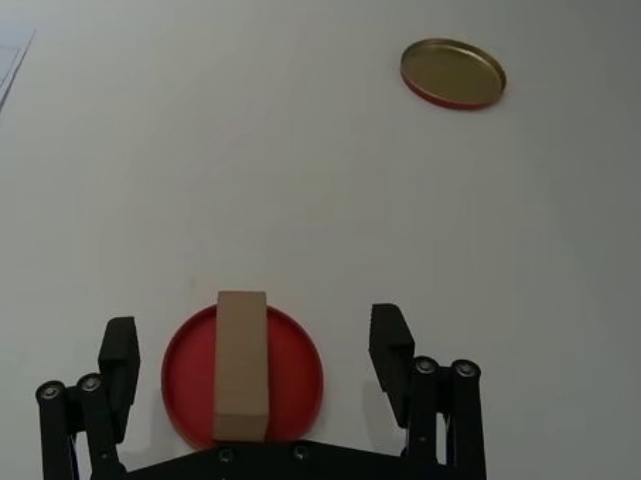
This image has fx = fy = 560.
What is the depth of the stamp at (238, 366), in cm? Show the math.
Real size ≈ 1.8 cm
Endpoints: (215, 366), (268, 366)
Apparent size = 268 − 215 = 53 px
Distance = focal length × real size ÷ apparent size = 560 × 1.8 ÷ 53 = 19.0 cm
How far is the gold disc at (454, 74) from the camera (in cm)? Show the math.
Real size ≈ 6.6 cm
Endpoints: (401, 61), (504, 87)
Apparent size = √((504 − 401)² + (87 − 61)²) = 106 px
Distance = focal length × real size ÷ apparent size = 560 × 6.6 ÷ 106 = 34.9 cm
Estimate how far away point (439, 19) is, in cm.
39.9
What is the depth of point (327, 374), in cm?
23.2
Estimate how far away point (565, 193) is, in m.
0.302
